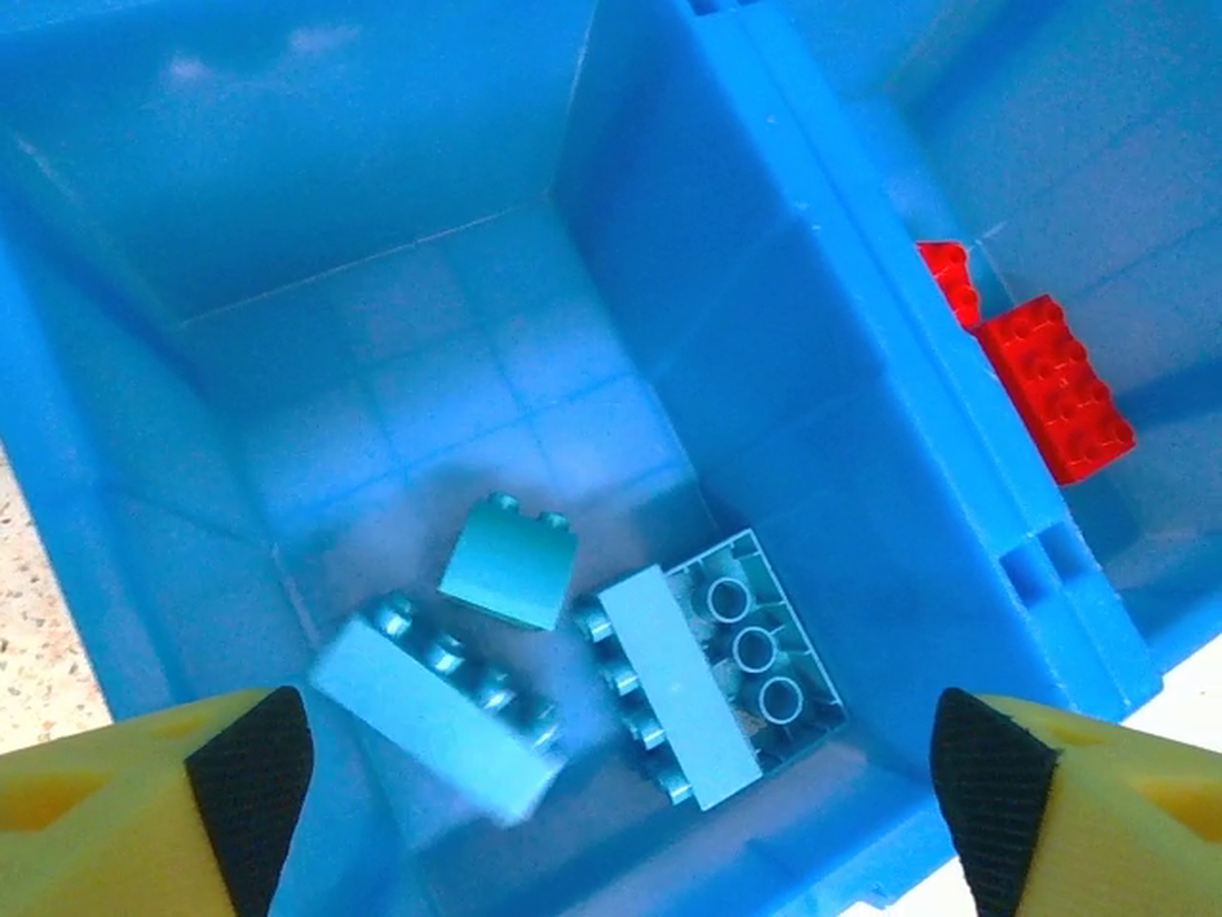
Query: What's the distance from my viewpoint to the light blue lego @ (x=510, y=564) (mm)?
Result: 198
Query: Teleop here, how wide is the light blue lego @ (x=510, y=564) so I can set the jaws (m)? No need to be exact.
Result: 0.03
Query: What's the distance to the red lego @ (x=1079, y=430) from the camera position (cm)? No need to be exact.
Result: 26
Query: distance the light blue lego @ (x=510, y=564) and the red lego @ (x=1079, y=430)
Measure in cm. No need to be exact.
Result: 21
